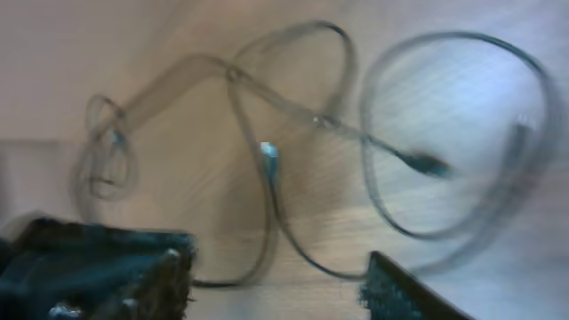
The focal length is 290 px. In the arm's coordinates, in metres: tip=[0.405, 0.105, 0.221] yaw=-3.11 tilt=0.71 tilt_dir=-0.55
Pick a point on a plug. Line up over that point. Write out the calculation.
Plug: pixel (425, 164)
Spot straight below the gripper: (420, 183)
Offset right in the picture ~ 0.004 m
Offset up in the picture ~ 0.019 m
Picture right, in the arm's axes = (cos(yaw), sin(yaw)) = (cos(-3.11), sin(-3.11)) = (-1.000, -0.032)
Picture up, in the arm's axes = (-sin(yaw), cos(yaw)) = (0.032, -1.000)
Move = offset right * picture right + offset up * picture up = 0.004 * (-1.000, -0.032) + 0.019 * (0.032, -1.000) = (-0.003, -0.019) m
Target = tip + move = (0.405, 0.105) + (-0.003, -0.019) = (0.402, 0.086) m
Distance to move = sqrt((-0.003)**2 + (-0.019)**2) = 0.019 m
Lined up before the move (within 0.02 m)? 0.019 < 0.02, so yes
